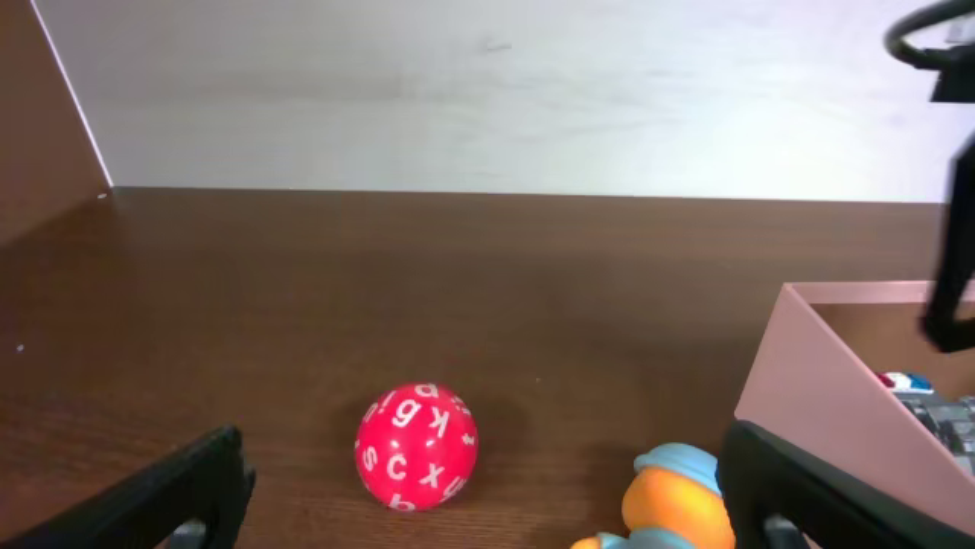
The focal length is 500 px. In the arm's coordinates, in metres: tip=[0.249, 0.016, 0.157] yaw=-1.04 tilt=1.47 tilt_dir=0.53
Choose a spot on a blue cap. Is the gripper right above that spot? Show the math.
Blue cap: pixel (675, 456)
Going straight down, the gripper lands: below the picture
Offset right in the picture ≈ 0.090 m
Offset up in the picture ≈ 0.092 m
Picture right, in the arm's axes = (cos(yaw), sin(yaw)) = (cos(-1.04), sin(-1.04)) = (0.506, -0.862)
Picture up, in the arm's axes = (-sin(yaw), cos(yaw)) = (0.862, 0.506)
Move = offset right × picture right + offset up × picture up = 0.090 × (0.506, -0.862) + 0.092 × (0.862, 0.506) = (0.125, -0.031) m
Target = tip + move = (0.249, 0.016) + (0.125, -0.031) = (0.374, -0.015) m
Length of the move = √(0.125² + (-0.031)²) = 0.129 m
Lined up (within 0.02 m)? 0.129 ≥ 0.02, so no
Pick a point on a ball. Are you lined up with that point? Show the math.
Ball: pixel (418, 432)
Going straight down, the gripper lands: below the picture
Offset right in the picture ≈ -0.035 m
Offset up in the picture ≈ 0.099 m
Picture right, in the arm's axes = (cos(yaw), sin(yaw)) = (cos(-1.04), sin(-1.04)) = (0.506, -0.862)
Picture up, in the arm's axes = (-sin(yaw), cos(yaw)) = (0.862, 0.506)
Move = offset right × picture right + offset up × picture up = -0.035 × (0.506, -0.862) + 0.099 × (0.862, 0.506) = (0.068, 0.080) m
Target = tip + move = (0.249, 0.016) + (0.068, 0.080) = (0.317, 0.096) m
Length of the move = √(0.068² + 0.080²) = 0.105 m
Lined up (within 0.02 m)? 0.105 ≥ 0.02, so no
